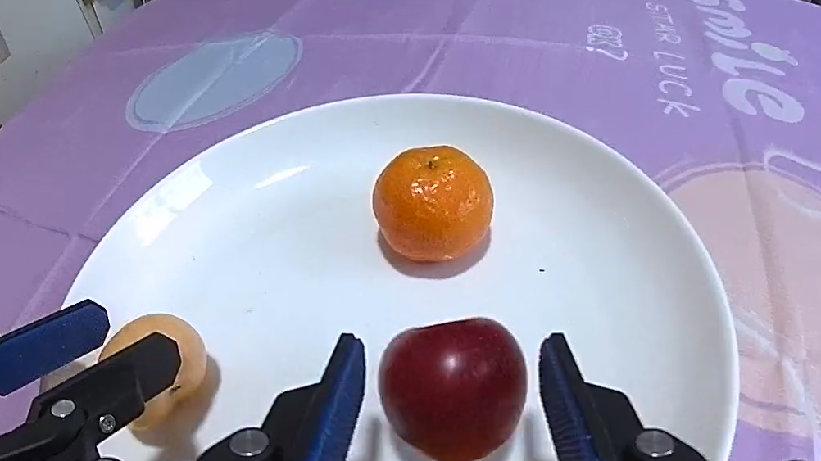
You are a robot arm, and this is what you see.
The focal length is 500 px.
Query: Do you know how wide the tangerine located at [433, 200] is? Reply in plain English.
Result: 4.7 cm or so.
Query: Which has the lower depth value, the white plate or the tangerine located at [433, 200]? Reply in plain English.
Result: Closer: the tangerine
